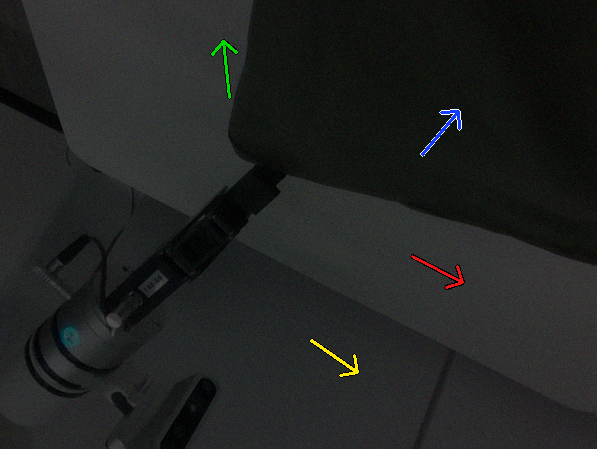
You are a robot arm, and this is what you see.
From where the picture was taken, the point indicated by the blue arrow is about 354 millimeters away.
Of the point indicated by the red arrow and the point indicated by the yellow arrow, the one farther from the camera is the point indicated by the yellow arrow.
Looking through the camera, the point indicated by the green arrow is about 425 millimeters away.
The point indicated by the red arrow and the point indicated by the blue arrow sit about 265 millimeters from each other.
